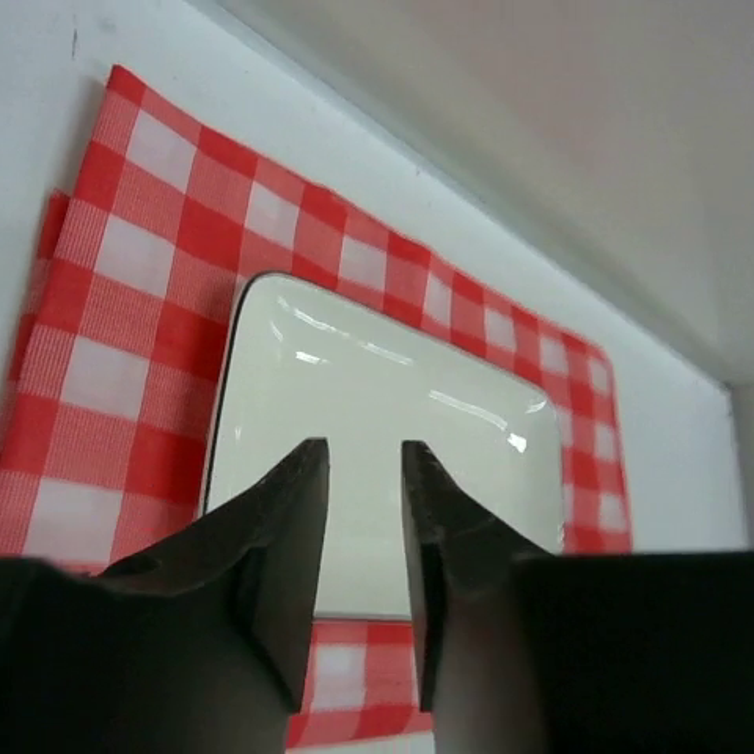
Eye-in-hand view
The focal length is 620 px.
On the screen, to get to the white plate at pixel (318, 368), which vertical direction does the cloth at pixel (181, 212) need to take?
down

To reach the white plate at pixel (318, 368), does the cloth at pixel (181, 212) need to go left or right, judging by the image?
right

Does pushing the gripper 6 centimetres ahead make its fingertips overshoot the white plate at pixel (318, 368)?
No.

